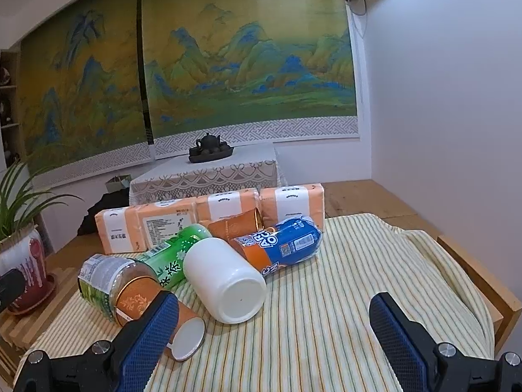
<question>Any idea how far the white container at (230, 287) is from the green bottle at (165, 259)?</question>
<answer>Approximately 0.134m</answer>
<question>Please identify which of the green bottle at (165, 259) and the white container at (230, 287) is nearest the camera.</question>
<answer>The white container</answer>
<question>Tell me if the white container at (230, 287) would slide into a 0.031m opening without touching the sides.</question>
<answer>No</answer>
